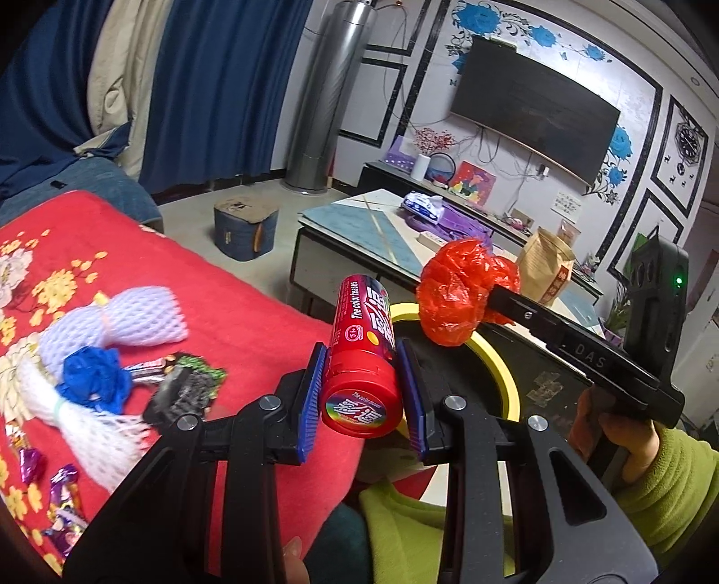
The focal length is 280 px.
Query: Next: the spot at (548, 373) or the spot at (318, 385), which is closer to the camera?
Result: The spot at (318, 385).
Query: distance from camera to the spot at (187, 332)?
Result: 21 centimetres.
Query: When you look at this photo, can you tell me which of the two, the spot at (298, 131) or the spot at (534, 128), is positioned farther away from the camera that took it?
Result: The spot at (298, 131).
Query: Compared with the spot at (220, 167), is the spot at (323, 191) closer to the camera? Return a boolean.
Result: False
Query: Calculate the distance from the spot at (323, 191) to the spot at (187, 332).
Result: 237 centimetres.
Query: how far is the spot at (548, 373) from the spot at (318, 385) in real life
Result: 83 centimetres.
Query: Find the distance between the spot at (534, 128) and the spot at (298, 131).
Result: 187 centimetres.
